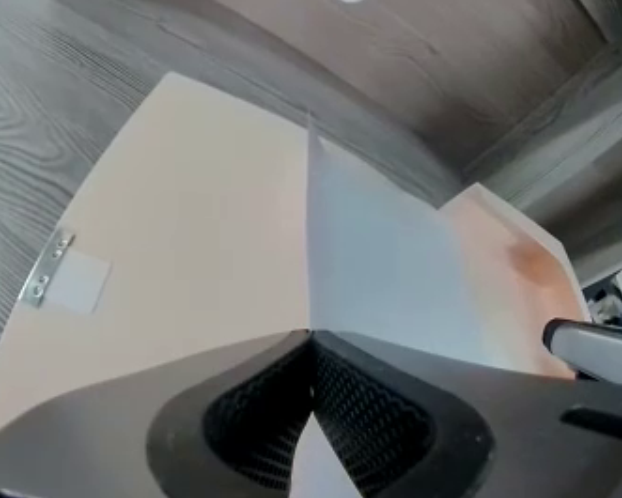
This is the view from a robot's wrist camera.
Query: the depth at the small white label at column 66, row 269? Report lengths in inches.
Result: 4.2 in
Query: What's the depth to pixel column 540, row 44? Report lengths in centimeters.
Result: 23.5 cm
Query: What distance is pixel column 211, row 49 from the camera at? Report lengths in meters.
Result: 0.231 m
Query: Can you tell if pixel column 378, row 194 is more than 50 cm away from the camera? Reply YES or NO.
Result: NO
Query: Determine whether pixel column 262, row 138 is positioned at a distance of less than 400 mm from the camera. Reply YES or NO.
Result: YES
